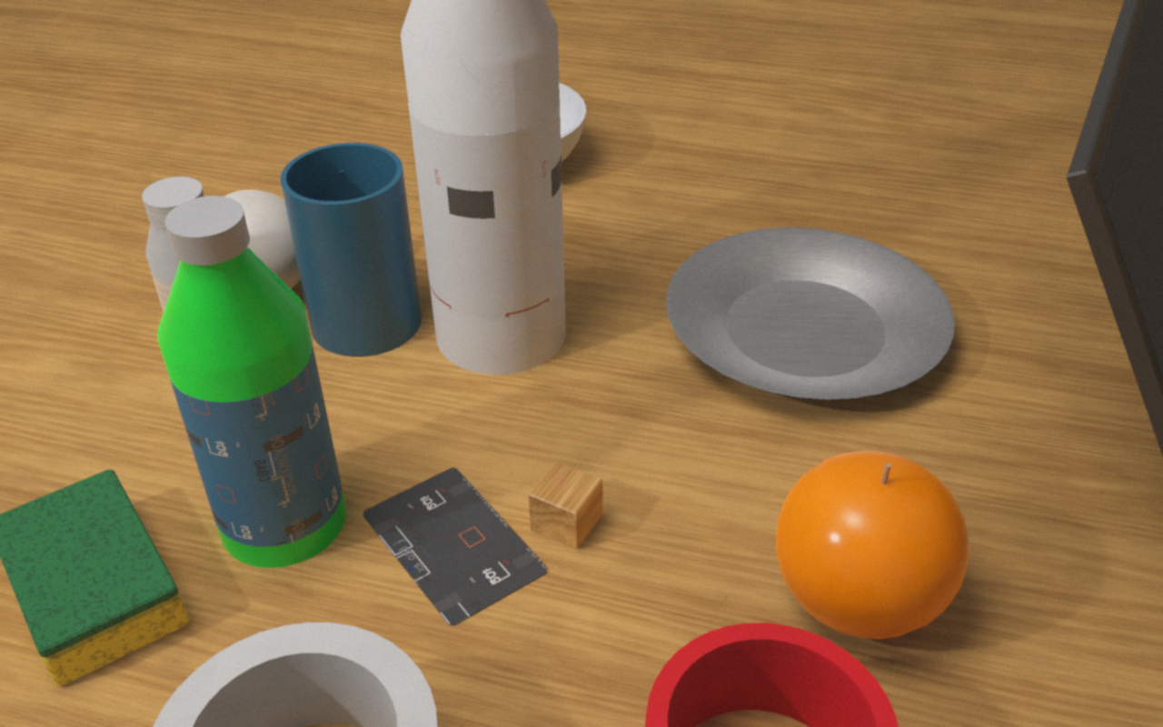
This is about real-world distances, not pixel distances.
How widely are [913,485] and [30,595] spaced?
0.378 m

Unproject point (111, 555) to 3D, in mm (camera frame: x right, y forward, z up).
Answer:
(-209, 508, -85)

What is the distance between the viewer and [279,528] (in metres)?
0.521

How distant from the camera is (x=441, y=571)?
0.533m

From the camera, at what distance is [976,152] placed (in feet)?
2.720

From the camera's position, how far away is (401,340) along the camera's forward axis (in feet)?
2.170

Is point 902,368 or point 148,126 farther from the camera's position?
point 148,126

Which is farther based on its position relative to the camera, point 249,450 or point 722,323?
point 722,323

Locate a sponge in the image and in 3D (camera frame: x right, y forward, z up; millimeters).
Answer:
(87, 576), at (-215, 499, -93)

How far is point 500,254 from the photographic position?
1.941ft

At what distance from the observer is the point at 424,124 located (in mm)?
556

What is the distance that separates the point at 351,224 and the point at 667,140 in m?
0.322

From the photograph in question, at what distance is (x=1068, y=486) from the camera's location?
572 millimetres

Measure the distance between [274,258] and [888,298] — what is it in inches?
14.19

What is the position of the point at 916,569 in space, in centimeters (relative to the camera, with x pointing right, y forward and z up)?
(13.4, 45.7, -8.2)

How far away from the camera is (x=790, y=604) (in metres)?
0.517

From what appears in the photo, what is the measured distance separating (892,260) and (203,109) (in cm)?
54.1

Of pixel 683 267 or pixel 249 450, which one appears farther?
pixel 683 267

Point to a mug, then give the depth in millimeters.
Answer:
[353,247], 609 millimeters
